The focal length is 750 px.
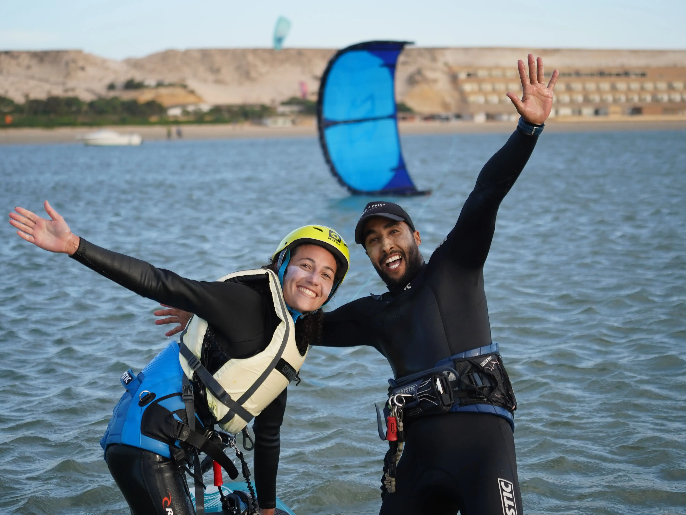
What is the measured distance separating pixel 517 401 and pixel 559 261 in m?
5.50

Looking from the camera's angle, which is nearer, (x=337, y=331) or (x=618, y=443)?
(x=337, y=331)

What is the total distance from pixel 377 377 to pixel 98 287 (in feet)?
15.7

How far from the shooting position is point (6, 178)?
93.5 feet

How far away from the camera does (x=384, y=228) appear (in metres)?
3.26

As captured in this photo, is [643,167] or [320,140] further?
[643,167]

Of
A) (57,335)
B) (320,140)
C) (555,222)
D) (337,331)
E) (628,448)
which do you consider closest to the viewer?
(337,331)

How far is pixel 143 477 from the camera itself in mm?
2894

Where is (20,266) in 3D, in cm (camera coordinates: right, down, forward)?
(-471, 13, 1083)

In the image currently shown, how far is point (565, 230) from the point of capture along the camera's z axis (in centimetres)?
1351

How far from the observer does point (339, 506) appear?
4164 millimetres

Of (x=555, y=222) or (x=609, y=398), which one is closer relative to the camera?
(x=609, y=398)

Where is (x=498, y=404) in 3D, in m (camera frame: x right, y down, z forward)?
(0.63, 0.60, 3.04)

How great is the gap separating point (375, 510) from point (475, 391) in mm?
1421

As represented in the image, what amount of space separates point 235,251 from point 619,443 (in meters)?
7.81

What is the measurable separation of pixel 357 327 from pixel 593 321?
4.71 m

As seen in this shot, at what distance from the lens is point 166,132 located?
75.1m

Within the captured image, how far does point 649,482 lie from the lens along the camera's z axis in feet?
13.8

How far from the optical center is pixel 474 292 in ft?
10.6

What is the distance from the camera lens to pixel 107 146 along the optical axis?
62.3 meters

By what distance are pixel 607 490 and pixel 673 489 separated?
0.35 metres

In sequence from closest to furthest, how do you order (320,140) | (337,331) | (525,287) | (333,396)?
(337,331) → (333,396) → (525,287) → (320,140)

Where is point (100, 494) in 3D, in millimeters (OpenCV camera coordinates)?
(-1386, 1353, 4250)
